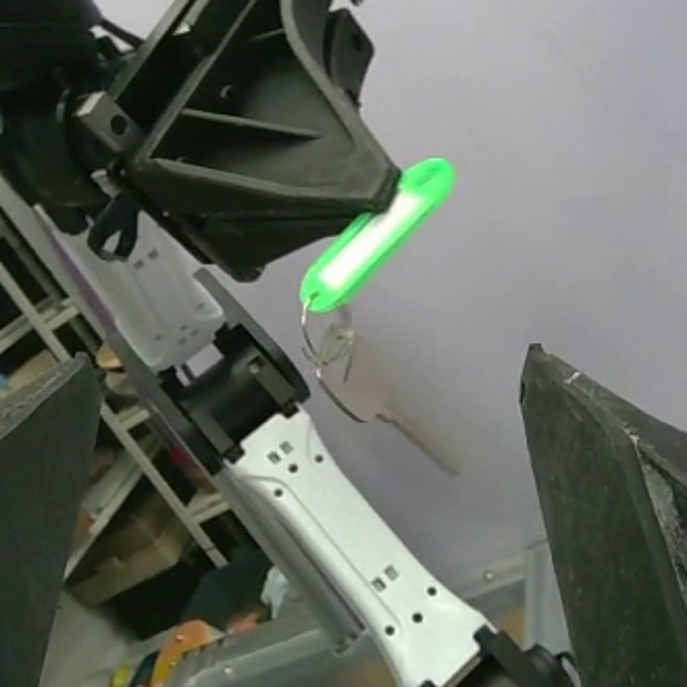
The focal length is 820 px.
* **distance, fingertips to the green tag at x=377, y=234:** 2.3 in
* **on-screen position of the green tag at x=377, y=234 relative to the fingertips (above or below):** above
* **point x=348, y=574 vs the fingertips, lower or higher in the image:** lower
